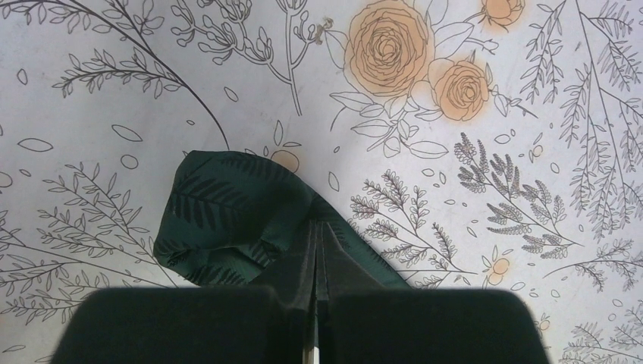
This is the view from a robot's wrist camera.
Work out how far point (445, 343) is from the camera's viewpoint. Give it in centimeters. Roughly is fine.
3 cm
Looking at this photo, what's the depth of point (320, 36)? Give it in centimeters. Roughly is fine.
13 cm
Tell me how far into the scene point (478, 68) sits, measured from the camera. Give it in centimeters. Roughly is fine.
15 cm
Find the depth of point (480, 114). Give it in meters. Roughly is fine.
0.15 m
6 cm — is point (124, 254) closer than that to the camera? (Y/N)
N
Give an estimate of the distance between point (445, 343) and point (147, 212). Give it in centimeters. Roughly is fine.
14 cm
